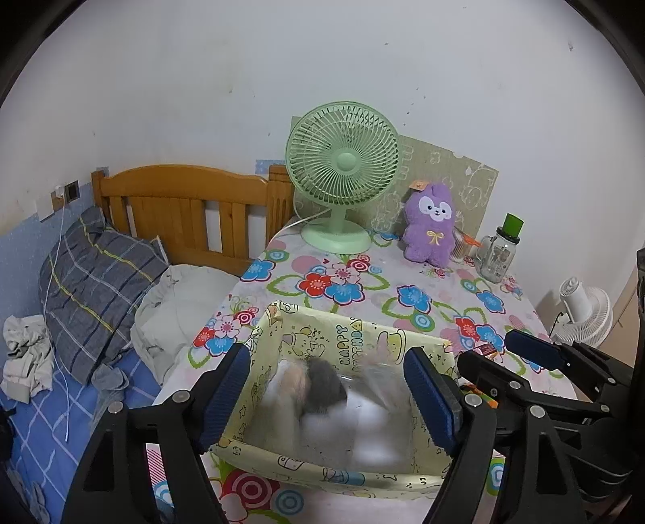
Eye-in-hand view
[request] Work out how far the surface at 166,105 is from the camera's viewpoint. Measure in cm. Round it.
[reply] ~54 centimeters
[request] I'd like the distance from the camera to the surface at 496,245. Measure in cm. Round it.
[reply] ~53 centimeters
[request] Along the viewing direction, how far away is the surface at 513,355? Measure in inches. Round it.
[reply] ~14 inches
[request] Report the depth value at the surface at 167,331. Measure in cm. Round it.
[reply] ~41 centimeters
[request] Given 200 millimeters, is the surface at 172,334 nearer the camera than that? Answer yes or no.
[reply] No
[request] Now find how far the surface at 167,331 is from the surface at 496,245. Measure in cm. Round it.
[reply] ~79 centimeters
